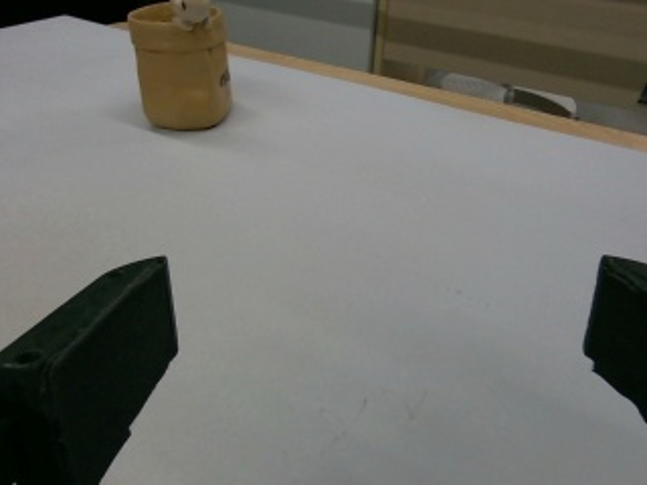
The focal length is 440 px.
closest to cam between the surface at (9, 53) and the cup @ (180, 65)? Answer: The cup @ (180, 65) is closer.
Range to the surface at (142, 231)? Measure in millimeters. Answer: I'd say 251 mm.
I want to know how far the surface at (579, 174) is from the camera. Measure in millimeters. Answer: It's about 313 mm away.
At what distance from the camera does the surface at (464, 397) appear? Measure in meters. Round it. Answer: It's 0.17 m away.
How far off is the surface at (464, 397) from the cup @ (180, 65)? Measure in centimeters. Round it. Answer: Roughly 29 cm in a straight line.
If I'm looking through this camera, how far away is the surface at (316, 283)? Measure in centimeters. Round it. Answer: I'd estimate 22 cm.
